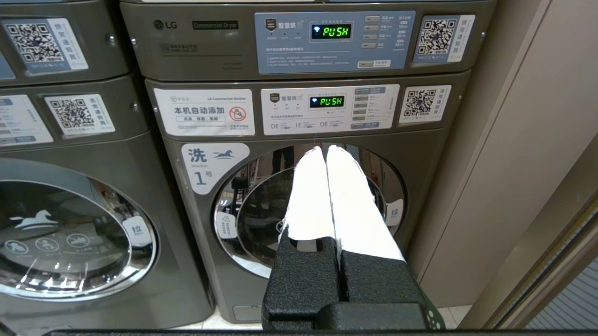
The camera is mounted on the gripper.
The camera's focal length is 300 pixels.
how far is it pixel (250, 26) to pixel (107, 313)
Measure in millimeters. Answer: 1062 millimeters
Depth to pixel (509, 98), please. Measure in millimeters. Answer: 644 millimeters
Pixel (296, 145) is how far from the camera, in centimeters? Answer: 67.4 centimeters
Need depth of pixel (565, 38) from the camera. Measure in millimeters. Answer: 568 millimeters
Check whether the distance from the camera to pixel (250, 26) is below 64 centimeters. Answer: yes
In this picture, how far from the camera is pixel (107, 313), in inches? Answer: 40.3 inches
